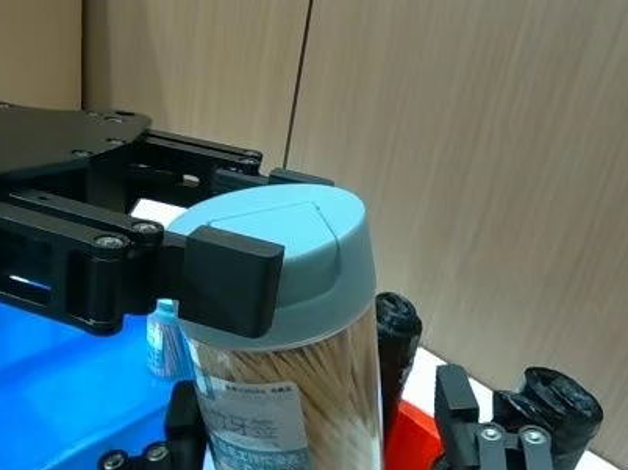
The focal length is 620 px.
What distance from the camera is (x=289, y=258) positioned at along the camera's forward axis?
11.9cm

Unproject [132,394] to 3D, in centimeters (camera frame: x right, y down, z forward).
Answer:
(-15.0, 13.1, 51.3)

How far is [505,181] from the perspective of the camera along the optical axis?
538mm

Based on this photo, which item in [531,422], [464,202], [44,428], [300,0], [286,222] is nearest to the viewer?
[286,222]

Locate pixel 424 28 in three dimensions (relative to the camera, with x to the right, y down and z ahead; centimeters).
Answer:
(10.0, -18.7, 54.8)

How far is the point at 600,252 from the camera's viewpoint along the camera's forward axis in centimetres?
50.2

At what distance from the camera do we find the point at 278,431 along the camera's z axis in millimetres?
144

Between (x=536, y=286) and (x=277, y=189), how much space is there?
1.447 feet

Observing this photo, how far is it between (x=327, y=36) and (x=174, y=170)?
47.5cm

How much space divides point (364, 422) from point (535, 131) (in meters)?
0.414

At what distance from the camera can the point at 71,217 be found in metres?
0.119

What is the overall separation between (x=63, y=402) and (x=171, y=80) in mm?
446

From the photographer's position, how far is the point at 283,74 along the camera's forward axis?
66.7 cm

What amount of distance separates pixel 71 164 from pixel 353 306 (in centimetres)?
7.1

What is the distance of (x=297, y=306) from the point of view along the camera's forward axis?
0.123 m

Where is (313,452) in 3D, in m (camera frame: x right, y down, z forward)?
(0.000, 0.054, 0.155)

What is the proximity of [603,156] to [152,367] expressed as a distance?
1.337 ft

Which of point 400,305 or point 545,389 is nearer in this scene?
point 545,389

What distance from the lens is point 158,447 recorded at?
0.145 m

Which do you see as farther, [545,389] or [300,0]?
[300,0]

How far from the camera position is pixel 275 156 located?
0.708 metres

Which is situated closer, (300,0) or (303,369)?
(303,369)

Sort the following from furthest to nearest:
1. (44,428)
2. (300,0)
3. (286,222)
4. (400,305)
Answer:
1. (300,0)
2. (44,428)
3. (400,305)
4. (286,222)
